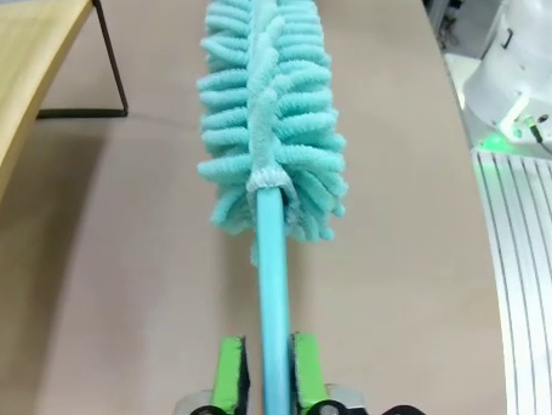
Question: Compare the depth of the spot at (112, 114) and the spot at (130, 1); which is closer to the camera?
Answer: The spot at (112, 114).

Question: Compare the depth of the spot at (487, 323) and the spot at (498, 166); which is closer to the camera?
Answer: The spot at (487, 323).

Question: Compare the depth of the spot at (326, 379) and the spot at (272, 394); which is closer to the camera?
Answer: The spot at (272, 394).

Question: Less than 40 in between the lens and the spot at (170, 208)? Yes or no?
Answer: Yes.

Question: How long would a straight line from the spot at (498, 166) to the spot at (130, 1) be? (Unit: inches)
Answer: 24.8 in.

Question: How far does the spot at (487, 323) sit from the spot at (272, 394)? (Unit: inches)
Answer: 12.3 in.

